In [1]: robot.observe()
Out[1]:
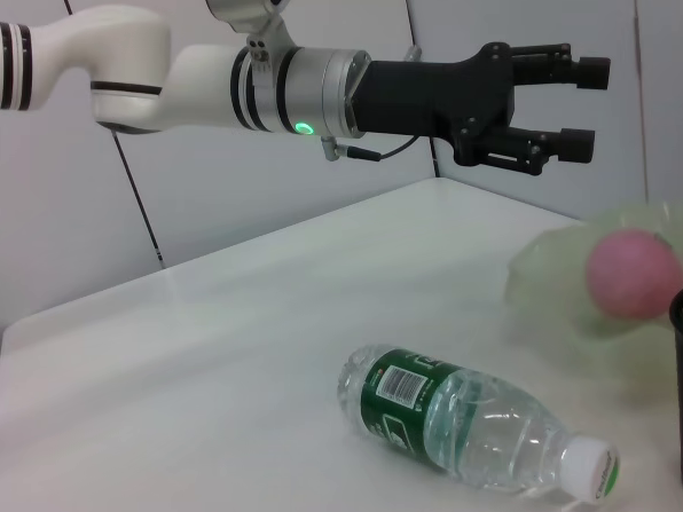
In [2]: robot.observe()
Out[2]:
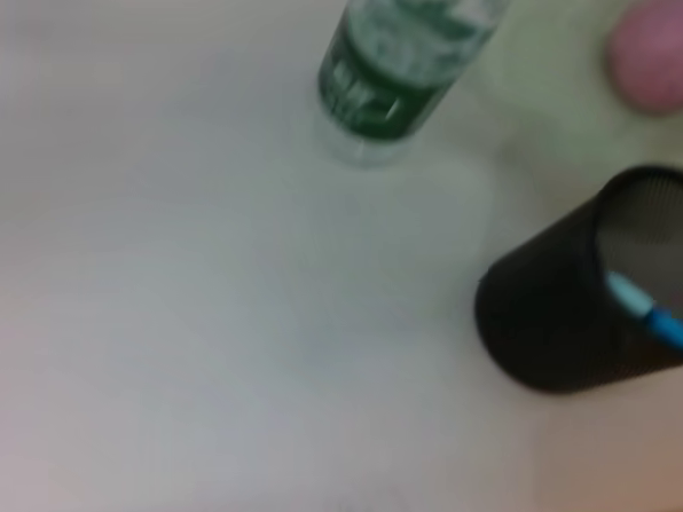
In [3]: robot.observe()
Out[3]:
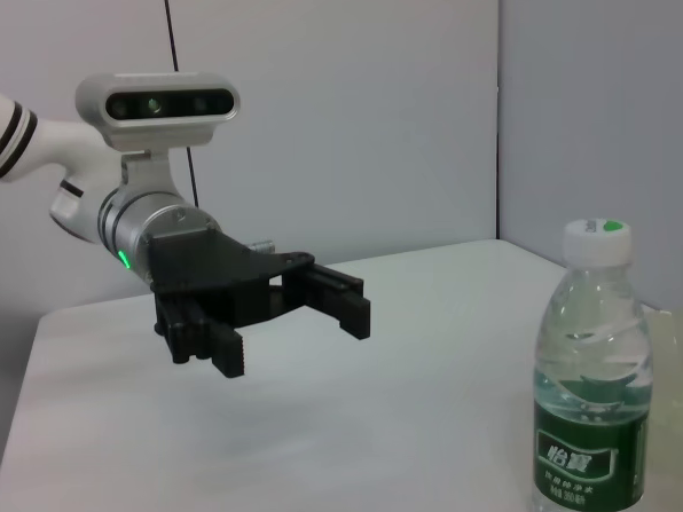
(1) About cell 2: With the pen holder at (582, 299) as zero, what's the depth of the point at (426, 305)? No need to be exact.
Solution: Approx. 3 inches
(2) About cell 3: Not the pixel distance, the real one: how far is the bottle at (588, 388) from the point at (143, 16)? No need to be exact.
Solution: Approx. 26 inches
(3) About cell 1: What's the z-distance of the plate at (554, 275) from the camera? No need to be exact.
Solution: Approx. 22 inches
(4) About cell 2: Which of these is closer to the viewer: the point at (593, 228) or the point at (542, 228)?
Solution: The point at (593, 228)
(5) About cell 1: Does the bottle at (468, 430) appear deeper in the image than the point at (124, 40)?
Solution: No
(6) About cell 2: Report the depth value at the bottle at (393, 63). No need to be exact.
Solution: Approx. 11 inches
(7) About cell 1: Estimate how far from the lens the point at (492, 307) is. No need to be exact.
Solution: Approx. 24 inches
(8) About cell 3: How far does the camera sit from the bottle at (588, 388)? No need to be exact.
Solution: Approx. 14 inches
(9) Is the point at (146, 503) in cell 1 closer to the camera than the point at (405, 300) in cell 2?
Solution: No
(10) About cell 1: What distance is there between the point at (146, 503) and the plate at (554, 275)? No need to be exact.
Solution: Approx. 14 inches
